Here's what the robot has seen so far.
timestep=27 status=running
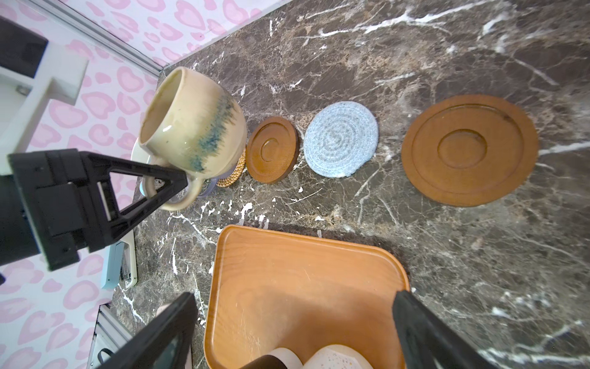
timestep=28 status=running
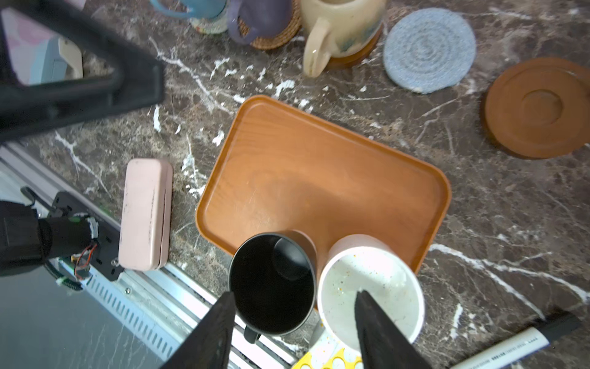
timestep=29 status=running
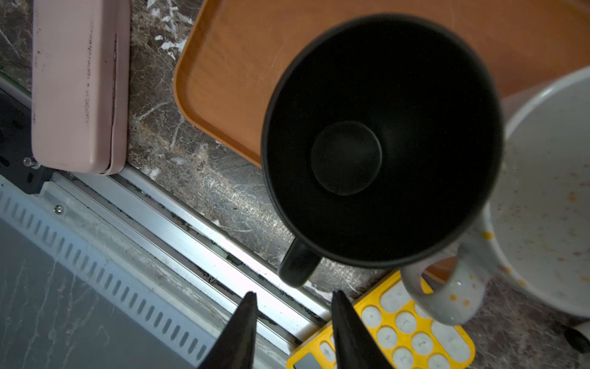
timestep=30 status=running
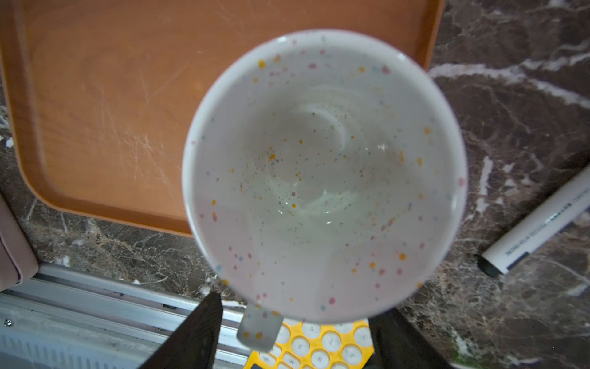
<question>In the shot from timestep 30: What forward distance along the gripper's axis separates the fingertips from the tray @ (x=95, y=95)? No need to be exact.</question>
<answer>0.12 m</answer>
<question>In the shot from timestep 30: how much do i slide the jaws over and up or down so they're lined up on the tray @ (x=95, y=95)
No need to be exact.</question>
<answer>0.16 m to the left, 0.07 m up</answer>
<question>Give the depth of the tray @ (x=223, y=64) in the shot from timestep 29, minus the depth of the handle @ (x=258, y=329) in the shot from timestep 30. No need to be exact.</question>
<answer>0.10 m</answer>
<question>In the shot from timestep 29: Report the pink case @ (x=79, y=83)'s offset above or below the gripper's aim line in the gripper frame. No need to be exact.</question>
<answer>0.08 m up</answer>
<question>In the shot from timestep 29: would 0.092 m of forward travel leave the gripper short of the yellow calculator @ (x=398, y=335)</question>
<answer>no</answer>
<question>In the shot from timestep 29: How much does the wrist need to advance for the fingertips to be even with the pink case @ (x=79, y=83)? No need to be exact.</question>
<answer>0.13 m</answer>
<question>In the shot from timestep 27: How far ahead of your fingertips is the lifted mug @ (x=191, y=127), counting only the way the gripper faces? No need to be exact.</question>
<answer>0.12 m</answer>
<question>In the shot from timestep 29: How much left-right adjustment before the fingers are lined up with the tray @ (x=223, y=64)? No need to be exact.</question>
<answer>0.06 m to the left</answer>
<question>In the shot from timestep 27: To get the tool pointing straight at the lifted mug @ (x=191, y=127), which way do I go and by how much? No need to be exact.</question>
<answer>0.09 m to the left, 0.05 m up</answer>
